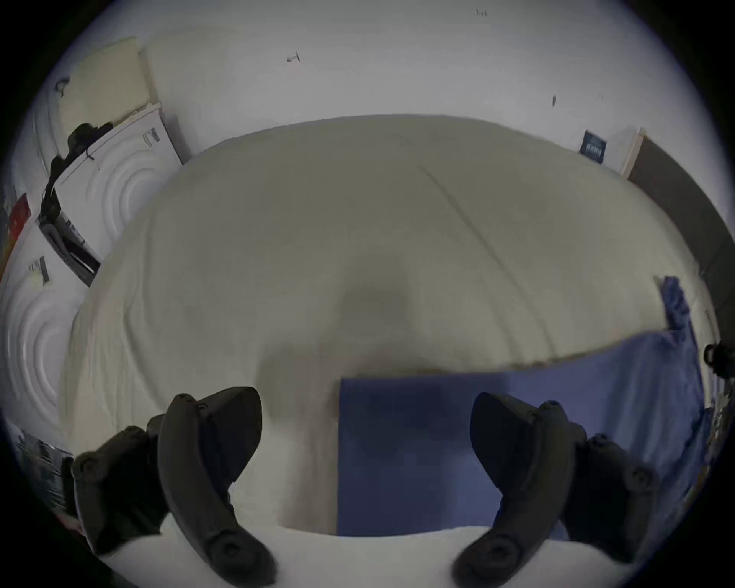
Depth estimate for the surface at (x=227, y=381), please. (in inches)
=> 5
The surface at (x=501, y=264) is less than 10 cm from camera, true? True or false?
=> False
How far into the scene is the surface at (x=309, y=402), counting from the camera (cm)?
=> 12
